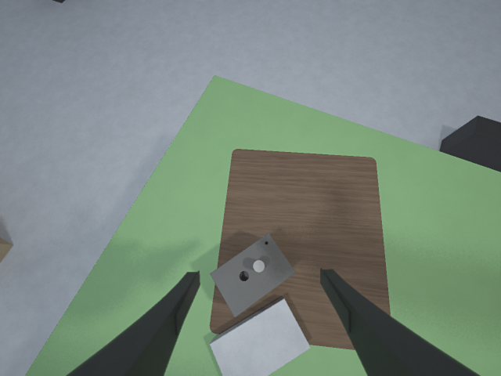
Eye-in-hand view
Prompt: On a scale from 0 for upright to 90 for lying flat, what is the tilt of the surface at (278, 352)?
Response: Around 90°

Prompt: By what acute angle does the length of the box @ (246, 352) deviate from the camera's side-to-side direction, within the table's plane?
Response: Around 29°

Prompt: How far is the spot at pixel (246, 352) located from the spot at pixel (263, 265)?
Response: Around 13.3 centimetres

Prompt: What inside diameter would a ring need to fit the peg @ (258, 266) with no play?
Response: Around 1.3 centimetres

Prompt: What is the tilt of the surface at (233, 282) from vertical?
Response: Around 90°

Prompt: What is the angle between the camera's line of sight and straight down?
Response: Around 19°

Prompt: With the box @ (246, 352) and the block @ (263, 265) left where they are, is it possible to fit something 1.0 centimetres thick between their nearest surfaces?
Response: Yes

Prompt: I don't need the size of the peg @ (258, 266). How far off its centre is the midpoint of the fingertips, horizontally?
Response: Around 0.6 centimetres

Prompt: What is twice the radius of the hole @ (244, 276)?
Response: Around 1.2 centimetres

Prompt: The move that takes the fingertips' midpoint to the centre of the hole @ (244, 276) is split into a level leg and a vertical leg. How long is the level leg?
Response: Around 2.0 centimetres

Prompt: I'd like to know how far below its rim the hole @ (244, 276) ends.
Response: Around 1.6 centimetres

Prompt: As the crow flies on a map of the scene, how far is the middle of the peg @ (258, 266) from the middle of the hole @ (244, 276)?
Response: Around 2.1 centimetres

